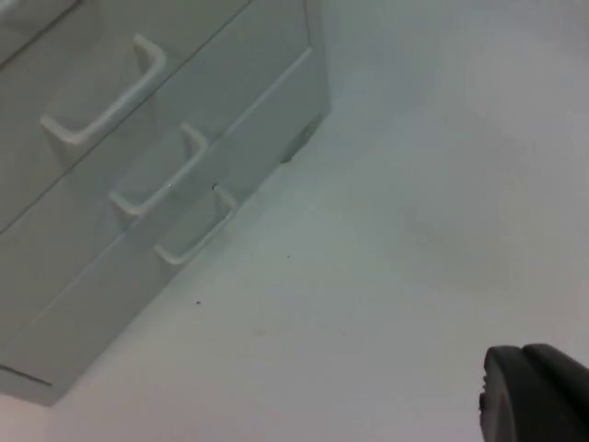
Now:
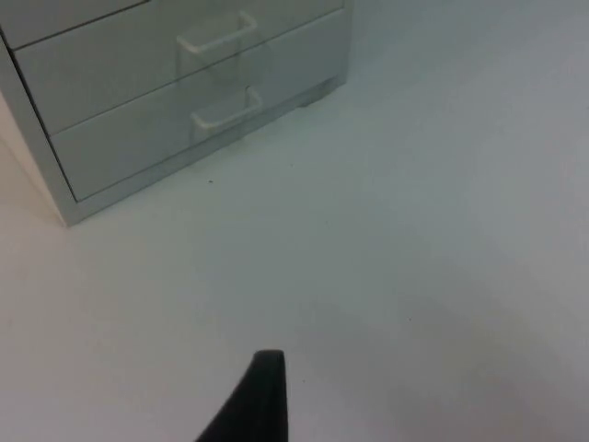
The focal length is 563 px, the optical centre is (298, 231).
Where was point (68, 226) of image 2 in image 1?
[50, 405]
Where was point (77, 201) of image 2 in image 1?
[51, 384]
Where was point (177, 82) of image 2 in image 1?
[126, 231]
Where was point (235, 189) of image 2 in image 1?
[228, 309]
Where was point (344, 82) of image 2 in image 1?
[328, 113]
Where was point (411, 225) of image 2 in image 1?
[445, 323]
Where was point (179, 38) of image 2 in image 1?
[111, 194]
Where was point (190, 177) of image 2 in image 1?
[173, 301]
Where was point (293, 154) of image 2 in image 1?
[286, 240]
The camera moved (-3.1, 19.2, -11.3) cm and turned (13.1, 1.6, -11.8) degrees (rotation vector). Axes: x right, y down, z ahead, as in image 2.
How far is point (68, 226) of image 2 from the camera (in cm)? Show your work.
In image 1: (50, 405)
Lens distortion: small
Without the rotation = (50, 405) rotated by (-13.1, -1.6, 11.8) degrees = (-41, 497)
Shift in y = 497 - 226 = 271 px
Pixels from centre = 497 - 231 = 266 px
Depth = (focal length * move down - pixels from centre * move ahead) / shift = (563 * 19.2 - 266 * (-11.3)) / 271 = (10809.6 - (-3005.8)) / 271 = 13815.4 / 271 = 51.0 cm
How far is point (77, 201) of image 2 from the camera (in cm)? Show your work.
In image 1: (51, 384)
Lens distortion: small
Without the rotation = (51, 384) rotated by (-13.1, -1.6, 11.8) degrees = (-33, 473)
Shift in y = 473 - 201 = 272 px
Pixels from centre = 473 - 231 = 242 px
Depth = (focal length * move down - pixels from centre * move ahead) / shift = (563 * 19.2 - 242 * (-11.3)) / 272 = (10809.6 - (-2734.6)) / 272 = 13544.2 / 272 = 49.8 cm
